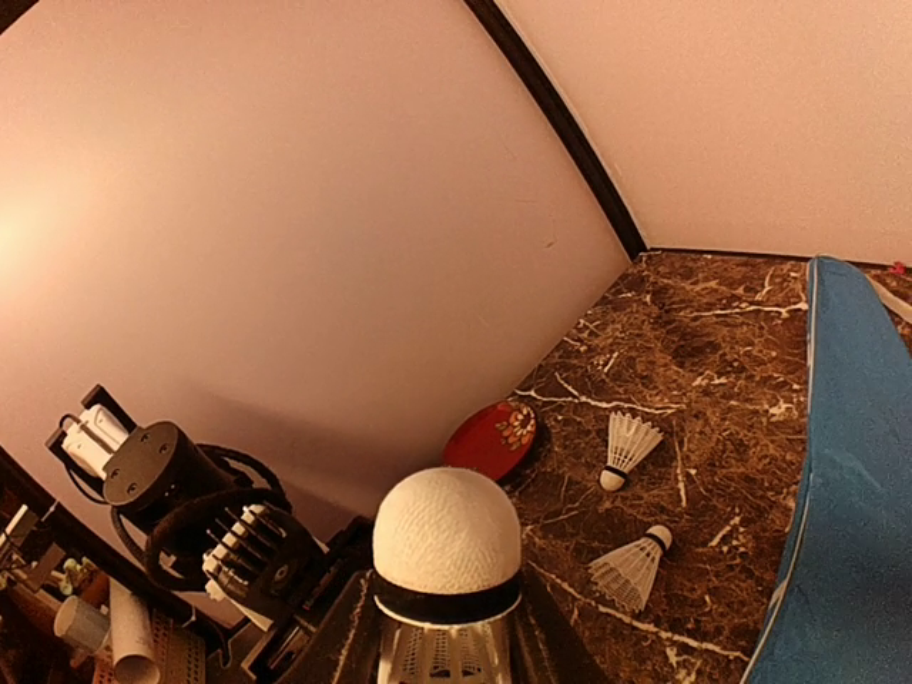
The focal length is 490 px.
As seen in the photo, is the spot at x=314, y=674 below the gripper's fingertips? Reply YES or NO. YES
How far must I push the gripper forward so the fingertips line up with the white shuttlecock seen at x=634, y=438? 32.7 centimetres
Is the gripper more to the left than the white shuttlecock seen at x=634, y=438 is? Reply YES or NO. YES
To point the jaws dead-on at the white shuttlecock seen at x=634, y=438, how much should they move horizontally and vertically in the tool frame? right: 19.9 centimetres, then down: 20.8 centimetres
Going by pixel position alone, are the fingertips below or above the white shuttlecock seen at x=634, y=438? below
